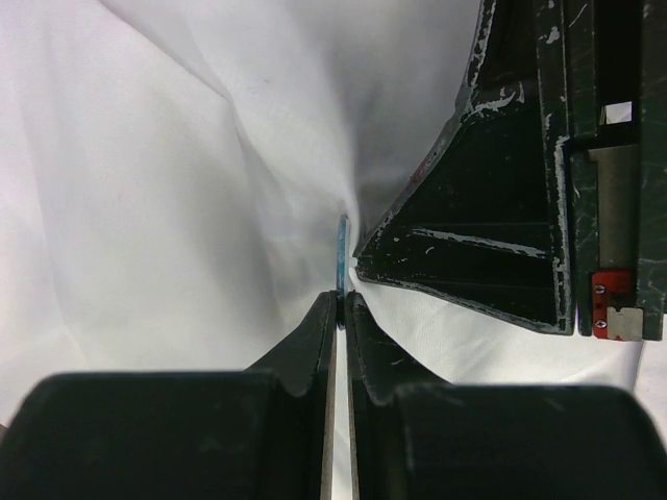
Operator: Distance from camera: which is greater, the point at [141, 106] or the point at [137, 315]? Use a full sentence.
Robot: Comparing the point at [141, 106] with the point at [137, 315], the object at greater depth is the point at [137, 315].
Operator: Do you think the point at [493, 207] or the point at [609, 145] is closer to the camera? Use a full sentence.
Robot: Measured from the camera, the closer of the point at [493, 207] and the point at [609, 145] is the point at [609, 145].
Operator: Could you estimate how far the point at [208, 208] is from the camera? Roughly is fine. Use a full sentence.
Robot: From the viewpoint of this photo, the point at [208, 208] is 14 centimeters away.
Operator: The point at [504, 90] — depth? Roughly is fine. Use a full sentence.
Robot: Seen from the camera, the point at [504, 90] lies at a depth of 9 centimeters.
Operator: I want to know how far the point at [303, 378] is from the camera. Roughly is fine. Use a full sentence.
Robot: Relative to the camera, the point at [303, 378] sits at a depth of 8 centimeters.
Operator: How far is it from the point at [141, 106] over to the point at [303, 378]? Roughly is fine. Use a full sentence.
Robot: As the crow flies, the point at [141, 106] to the point at [303, 378] is 10 centimeters.
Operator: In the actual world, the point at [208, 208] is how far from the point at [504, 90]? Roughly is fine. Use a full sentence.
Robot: Measured in 3D, the distance from the point at [208, 208] to the point at [504, 90] is 10 centimeters.
